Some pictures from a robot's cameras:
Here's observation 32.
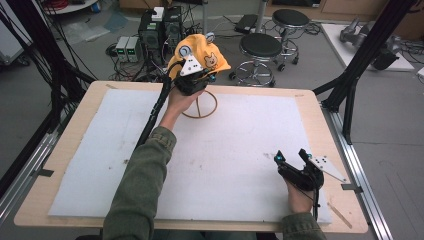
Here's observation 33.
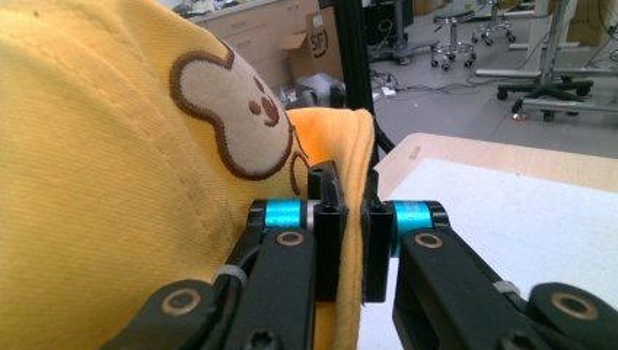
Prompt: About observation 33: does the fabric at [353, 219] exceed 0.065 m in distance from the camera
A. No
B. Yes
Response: B

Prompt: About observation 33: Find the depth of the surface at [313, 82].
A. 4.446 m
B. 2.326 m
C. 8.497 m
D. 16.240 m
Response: B

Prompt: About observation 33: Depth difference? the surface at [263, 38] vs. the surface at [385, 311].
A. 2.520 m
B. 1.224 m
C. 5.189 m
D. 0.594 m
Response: A

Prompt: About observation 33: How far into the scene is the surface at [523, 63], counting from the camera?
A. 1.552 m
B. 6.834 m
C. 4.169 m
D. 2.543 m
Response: D

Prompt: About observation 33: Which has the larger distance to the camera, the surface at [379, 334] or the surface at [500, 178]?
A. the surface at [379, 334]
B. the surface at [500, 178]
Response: B

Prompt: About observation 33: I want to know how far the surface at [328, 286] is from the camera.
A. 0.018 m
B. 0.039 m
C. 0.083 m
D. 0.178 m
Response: C

